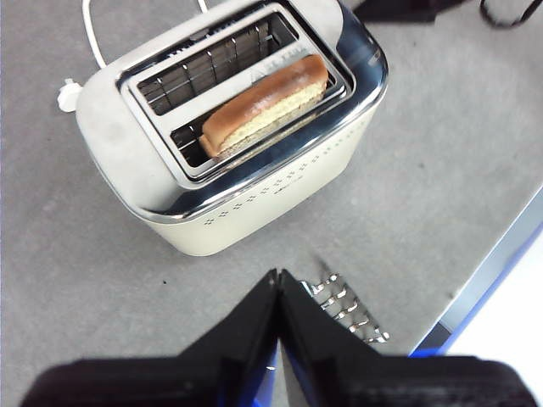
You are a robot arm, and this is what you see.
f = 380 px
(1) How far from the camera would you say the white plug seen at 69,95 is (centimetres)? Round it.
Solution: Close to 49 centimetres.
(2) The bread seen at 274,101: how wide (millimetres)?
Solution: Looks like 36 millimetres.
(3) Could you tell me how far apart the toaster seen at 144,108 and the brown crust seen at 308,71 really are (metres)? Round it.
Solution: It comes to 0.13 metres.
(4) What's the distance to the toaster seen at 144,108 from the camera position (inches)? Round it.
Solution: About 12 inches.
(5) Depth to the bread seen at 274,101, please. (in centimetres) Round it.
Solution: I'd say 29 centimetres.
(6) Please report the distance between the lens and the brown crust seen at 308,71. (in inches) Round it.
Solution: The camera is 12 inches from the brown crust seen at 308,71.
